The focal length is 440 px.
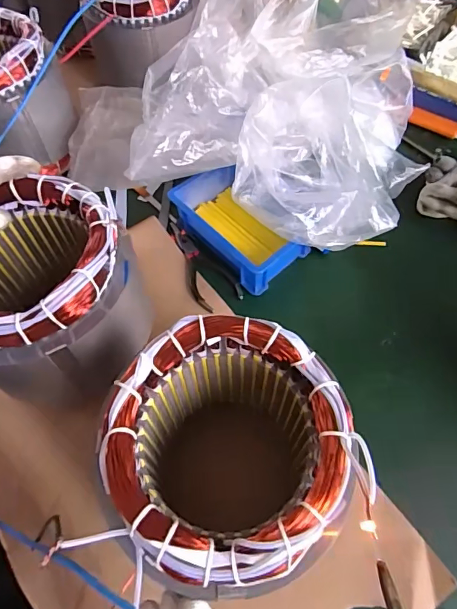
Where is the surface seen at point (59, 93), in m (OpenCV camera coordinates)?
(-0.211, -0.265, 0.529)

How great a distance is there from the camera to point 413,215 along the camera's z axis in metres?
0.524

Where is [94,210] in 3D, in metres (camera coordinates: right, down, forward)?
(-0.101, -0.073, 0.332)

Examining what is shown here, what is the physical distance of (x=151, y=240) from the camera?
498 mm

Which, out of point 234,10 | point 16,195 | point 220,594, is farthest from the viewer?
point 234,10

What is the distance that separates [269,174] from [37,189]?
23.0 cm

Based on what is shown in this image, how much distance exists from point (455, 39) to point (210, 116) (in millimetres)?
439

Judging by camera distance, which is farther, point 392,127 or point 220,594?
point 392,127

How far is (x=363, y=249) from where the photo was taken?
50.9cm

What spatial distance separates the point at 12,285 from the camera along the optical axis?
0.400 metres

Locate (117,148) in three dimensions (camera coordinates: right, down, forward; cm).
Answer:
(-13.2, -18.7, 51.2)

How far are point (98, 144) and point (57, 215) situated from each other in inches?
7.20

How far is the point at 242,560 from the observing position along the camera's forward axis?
230mm

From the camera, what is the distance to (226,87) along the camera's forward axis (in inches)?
17.17

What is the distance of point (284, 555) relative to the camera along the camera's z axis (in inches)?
8.91

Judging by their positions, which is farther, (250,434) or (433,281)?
(433,281)

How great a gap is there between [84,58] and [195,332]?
638mm

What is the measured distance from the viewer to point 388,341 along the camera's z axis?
45.6cm

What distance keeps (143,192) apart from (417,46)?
0.436 meters

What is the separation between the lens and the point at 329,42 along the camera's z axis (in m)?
0.484

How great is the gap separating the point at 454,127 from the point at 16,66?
1.834 feet

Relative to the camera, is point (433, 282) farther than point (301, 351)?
Yes

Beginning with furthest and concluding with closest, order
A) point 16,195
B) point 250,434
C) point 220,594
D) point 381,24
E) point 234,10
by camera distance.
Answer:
point 234,10, point 381,24, point 250,434, point 16,195, point 220,594
